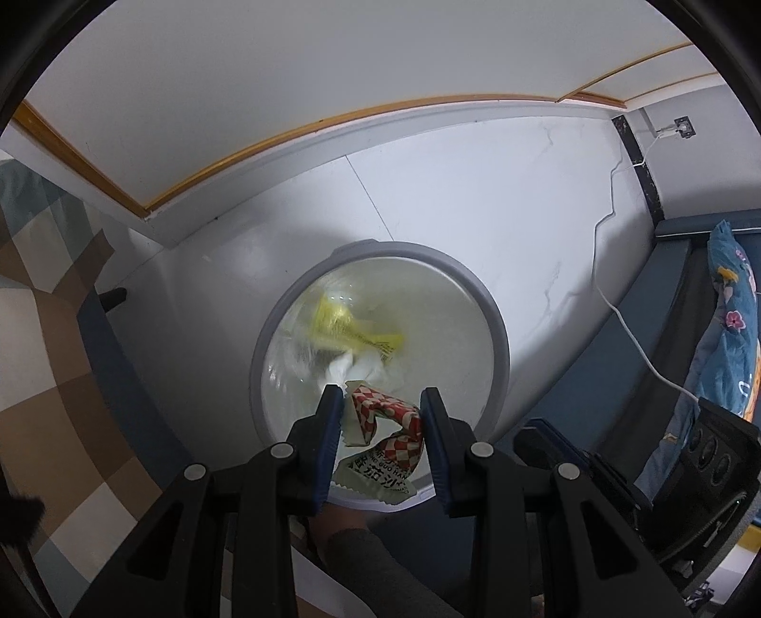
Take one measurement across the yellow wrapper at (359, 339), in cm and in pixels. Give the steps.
True size ≈ 10.5 cm
Endpoints: (313, 318), (392, 354)
Size in the image = √((392 − 313)² + (354 − 318)²) = 87 px
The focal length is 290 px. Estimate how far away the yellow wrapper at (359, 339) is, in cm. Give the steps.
Distance = focal length × true size / size in the image = 290 × 10.5 / 87 = 35.0 cm
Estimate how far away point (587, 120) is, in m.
0.621
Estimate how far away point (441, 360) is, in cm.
29.3
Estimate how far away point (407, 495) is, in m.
0.101
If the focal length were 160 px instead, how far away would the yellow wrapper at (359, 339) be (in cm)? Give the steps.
Distance = focal length × true size / size in the image = 160 × 10.5 / 87 = 19.3 cm
